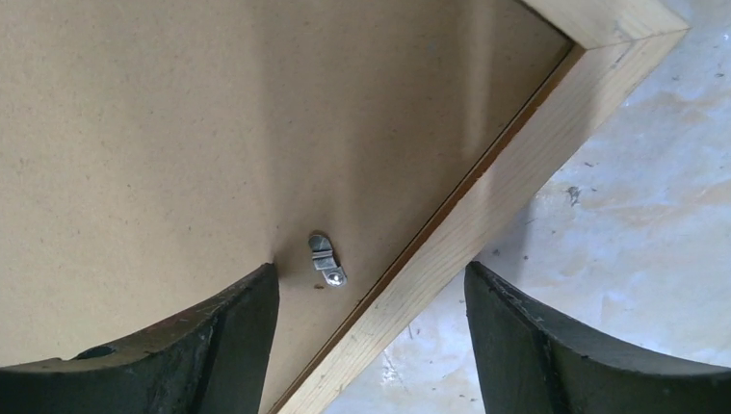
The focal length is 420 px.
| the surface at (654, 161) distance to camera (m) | 0.117 |
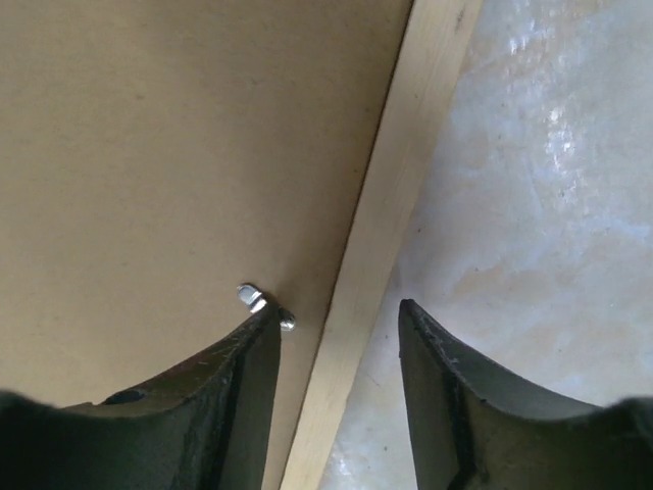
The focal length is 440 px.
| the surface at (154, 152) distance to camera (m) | 0.144 |
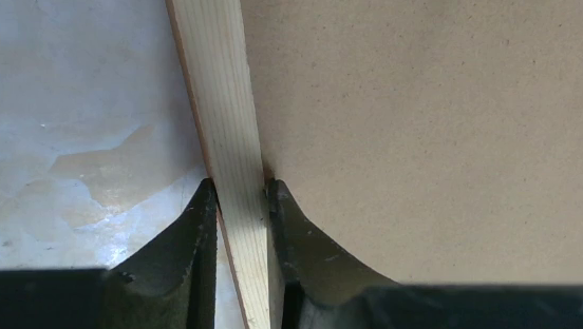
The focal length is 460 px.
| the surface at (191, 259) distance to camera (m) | 0.084 |
